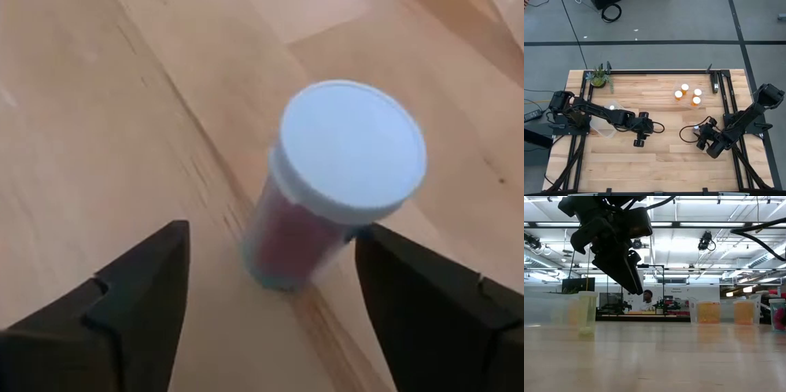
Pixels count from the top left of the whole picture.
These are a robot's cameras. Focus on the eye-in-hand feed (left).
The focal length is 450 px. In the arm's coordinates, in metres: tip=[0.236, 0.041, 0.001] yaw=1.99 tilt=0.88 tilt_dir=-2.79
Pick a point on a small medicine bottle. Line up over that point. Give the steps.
Small medicine bottle: at (347, 163)
Where the gripper would land: (279, 238)
Offset right in the image ≈ 0.004 m
Offset up in the image ≈ -0.001 m
Image right, in the arm's axes = (cos(yaw), sin(yaw)) = (cos(1.99), sin(1.99)) = (-0.407, 0.913)
Image up, in the arm's axes = (-sin(yaw), cos(yaw)) = (-0.913, -0.407)
Move = offset right × image right + offset up × image up = 0.004 × (-0.407, 0.913) + (-0.001) × (-0.913, -0.407) = (-0.001, 0.004) m
New position = tip + move = (0.236, 0.041) + (-0.001, 0.004) = (0.235, 0.045) m
Distance to move = √((-0.001)² + 0.004²) = 0.004 m
Lined up before moving (within 0.02 m)? 0.004 < 0.02, so yes
